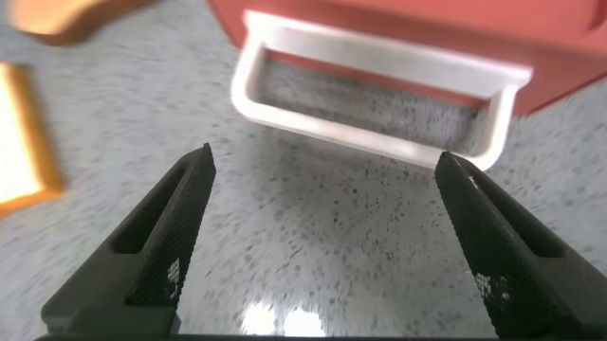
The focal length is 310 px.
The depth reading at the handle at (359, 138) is 6.5 inches.
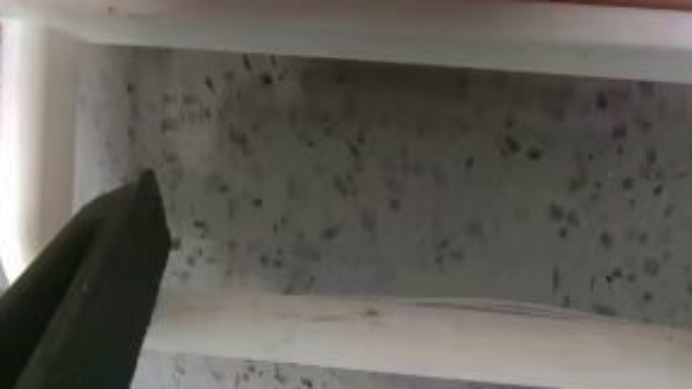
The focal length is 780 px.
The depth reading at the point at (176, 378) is 6.5 inches.
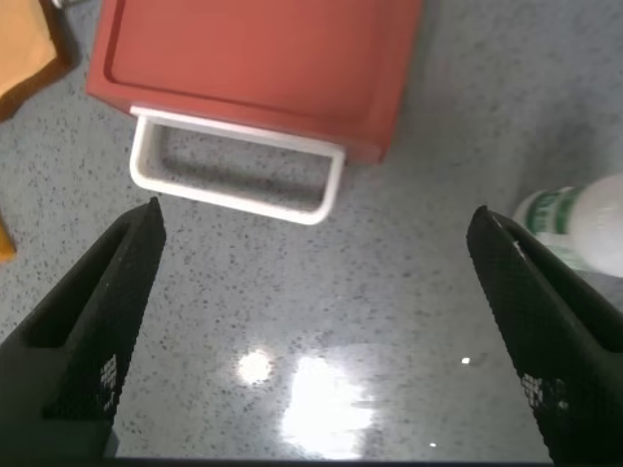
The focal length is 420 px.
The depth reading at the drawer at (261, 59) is 9.9 inches.
